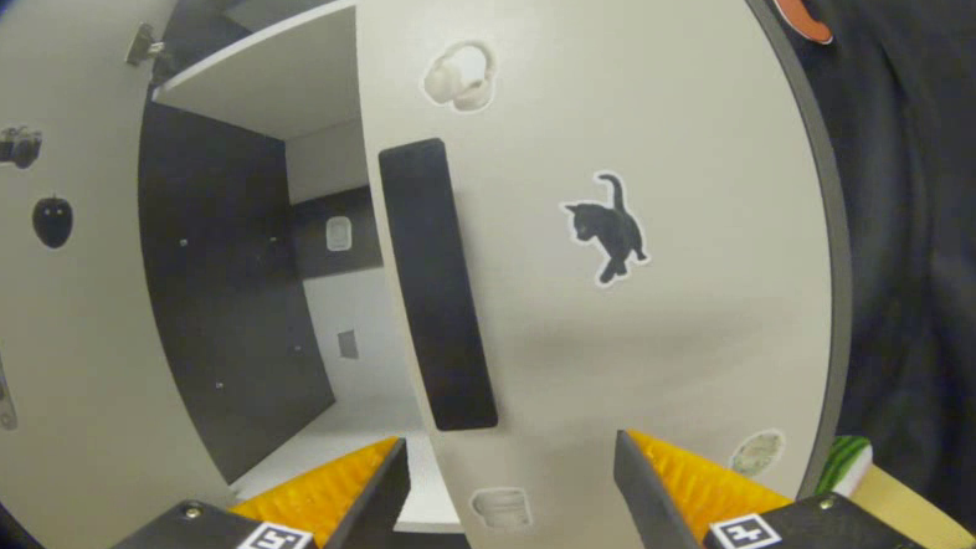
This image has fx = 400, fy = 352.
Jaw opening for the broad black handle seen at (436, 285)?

Maybe 31 millimeters.

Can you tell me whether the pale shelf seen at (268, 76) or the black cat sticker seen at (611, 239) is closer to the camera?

The closer one is the black cat sticker.

